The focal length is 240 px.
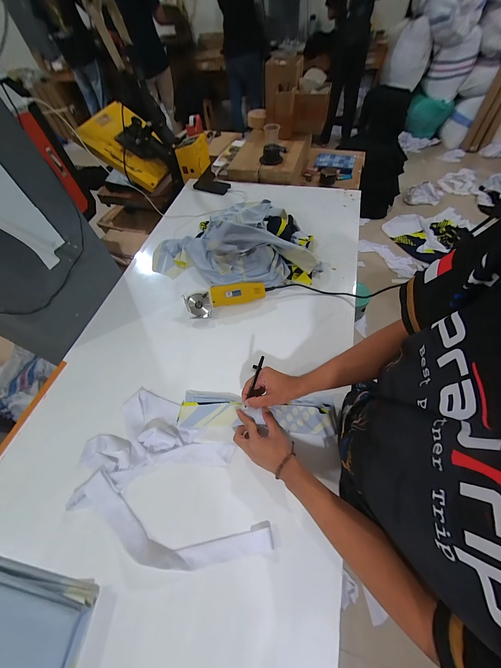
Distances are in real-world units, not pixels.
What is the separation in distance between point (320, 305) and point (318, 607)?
64.6 centimetres

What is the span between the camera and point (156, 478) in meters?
0.51

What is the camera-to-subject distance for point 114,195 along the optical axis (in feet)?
4.29

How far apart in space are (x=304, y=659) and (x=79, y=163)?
6.245 feet

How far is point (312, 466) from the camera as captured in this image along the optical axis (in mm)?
514

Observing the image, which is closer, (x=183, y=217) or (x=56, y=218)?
(x=56, y=218)

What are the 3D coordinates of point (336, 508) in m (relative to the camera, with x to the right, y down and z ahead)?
(0.132, 0.267, 0.368)

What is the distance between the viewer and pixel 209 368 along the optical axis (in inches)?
25.40

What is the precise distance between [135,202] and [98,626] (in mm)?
1602

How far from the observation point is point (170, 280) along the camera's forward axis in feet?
2.71

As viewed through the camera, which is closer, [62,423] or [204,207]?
[62,423]

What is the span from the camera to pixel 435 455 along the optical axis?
0.781 ft

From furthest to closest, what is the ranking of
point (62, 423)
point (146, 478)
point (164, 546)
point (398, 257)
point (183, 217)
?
point (398, 257) → point (183, 217) → point (62, 423) → point (146, 478) → point (164, 546)

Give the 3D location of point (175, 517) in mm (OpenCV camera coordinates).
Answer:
(-149, 365, 478)

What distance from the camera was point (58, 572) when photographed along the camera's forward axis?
435 mm

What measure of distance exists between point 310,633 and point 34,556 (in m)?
0.51

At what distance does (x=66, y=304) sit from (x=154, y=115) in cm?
101.7

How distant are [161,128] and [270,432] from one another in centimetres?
142.3

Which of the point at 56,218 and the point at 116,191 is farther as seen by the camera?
the point at 116,191

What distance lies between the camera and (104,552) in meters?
0.46

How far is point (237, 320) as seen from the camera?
2.353 ft

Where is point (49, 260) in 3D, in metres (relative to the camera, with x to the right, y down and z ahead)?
(-0.456, -0.167, 0.547)

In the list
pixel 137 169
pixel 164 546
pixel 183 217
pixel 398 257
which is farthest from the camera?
pixel 398 257
